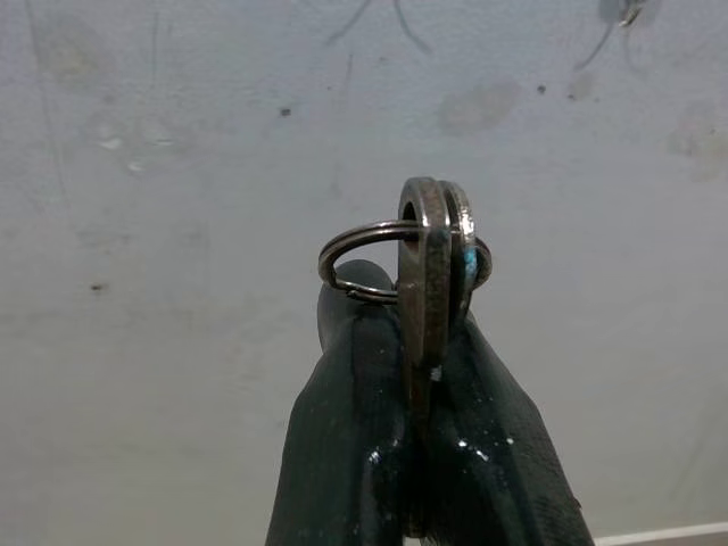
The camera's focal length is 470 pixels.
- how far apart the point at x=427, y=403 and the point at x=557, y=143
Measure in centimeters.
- Estimated: 43.2 cm.
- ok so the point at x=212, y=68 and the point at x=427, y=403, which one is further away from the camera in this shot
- The point at x=212, y=68.
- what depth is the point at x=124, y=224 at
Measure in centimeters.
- Roughly 38.8 cm from the viewpoint.
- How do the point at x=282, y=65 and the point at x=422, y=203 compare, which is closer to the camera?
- It's the point at x=422, y=203.
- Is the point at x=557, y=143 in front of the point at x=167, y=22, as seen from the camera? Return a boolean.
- false
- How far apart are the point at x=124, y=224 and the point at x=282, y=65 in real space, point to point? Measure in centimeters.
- It's about 18.7 cm.
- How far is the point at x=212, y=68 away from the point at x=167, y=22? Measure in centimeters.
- About 4.1 cm, straight-line.
